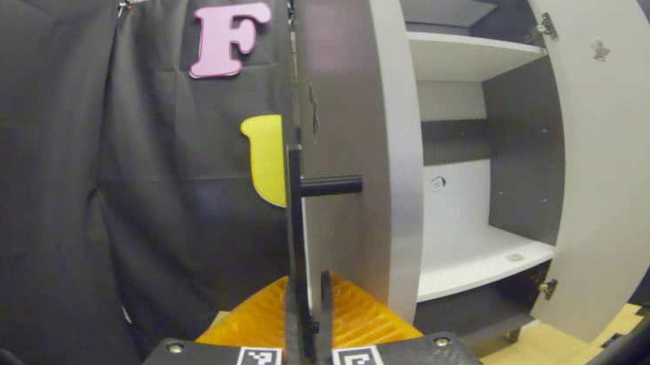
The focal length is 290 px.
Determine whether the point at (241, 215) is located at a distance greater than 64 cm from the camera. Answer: Yes.
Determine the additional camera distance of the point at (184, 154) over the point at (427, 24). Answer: Approx. 23.1 cm.
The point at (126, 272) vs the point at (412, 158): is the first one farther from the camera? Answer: Yes.
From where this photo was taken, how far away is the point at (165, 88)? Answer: Approx. 77.4 cm.
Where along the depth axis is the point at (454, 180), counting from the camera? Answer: Approx. 65.8 cm.
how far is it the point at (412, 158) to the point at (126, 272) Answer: Approx. 108.3 cm.
